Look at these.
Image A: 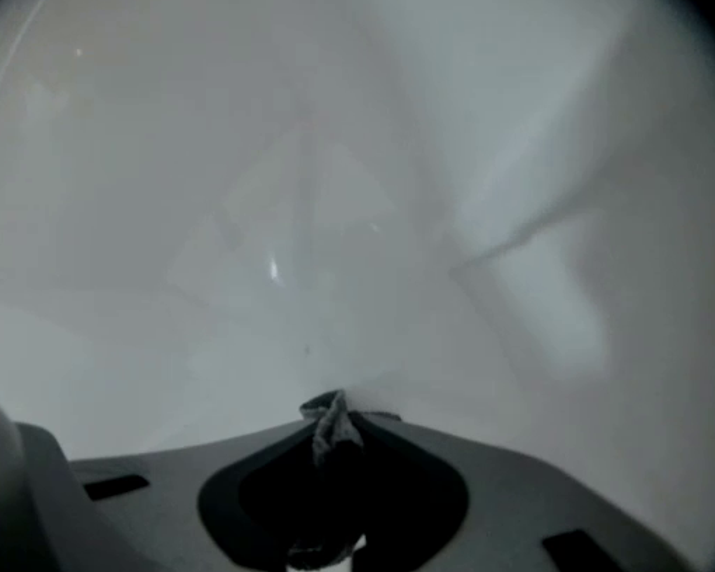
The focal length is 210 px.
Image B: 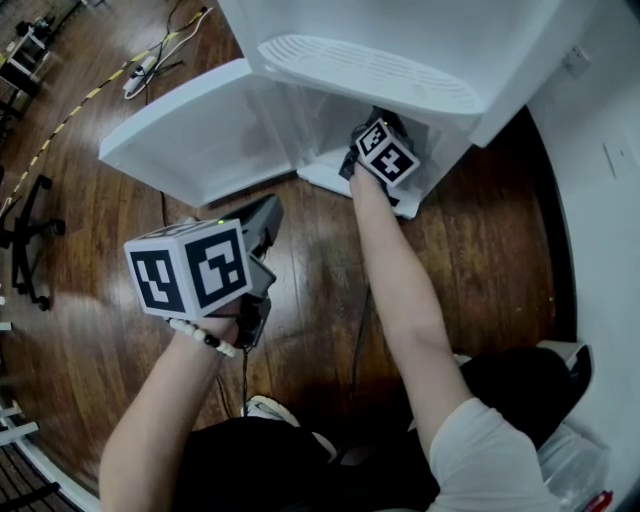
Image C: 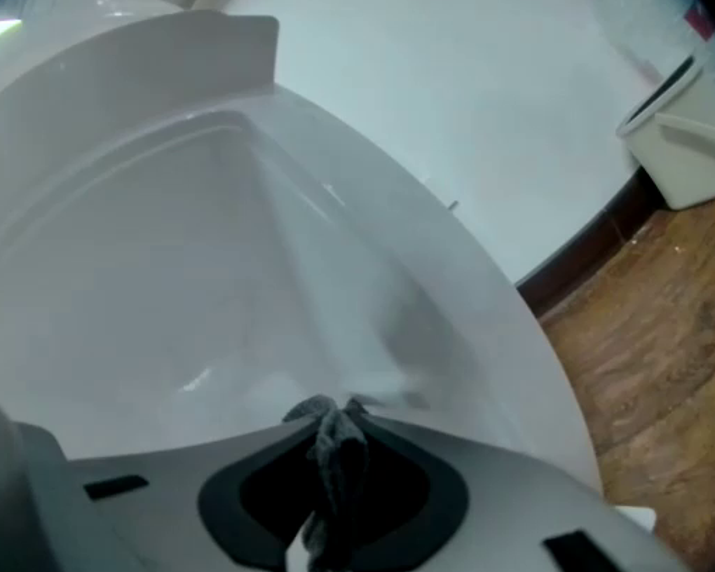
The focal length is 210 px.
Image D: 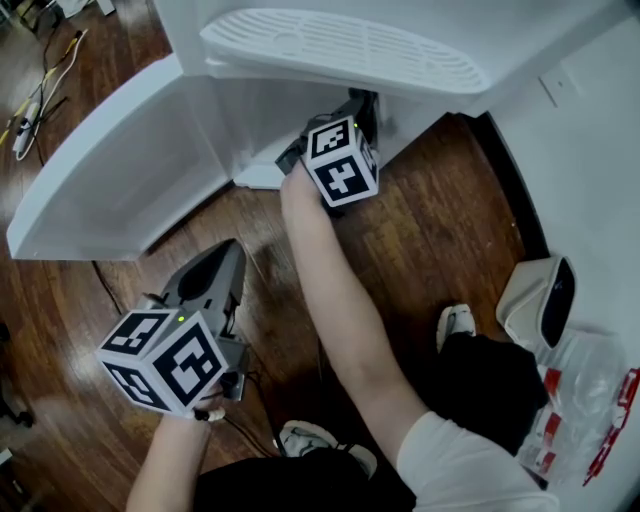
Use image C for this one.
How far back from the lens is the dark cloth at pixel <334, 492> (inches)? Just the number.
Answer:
2.6
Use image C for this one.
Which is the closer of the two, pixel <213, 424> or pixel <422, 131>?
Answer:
pixel <213, 424>
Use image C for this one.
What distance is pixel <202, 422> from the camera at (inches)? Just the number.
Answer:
5.3
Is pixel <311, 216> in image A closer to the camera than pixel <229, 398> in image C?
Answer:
yes
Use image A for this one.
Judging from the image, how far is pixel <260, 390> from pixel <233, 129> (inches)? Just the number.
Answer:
8.1
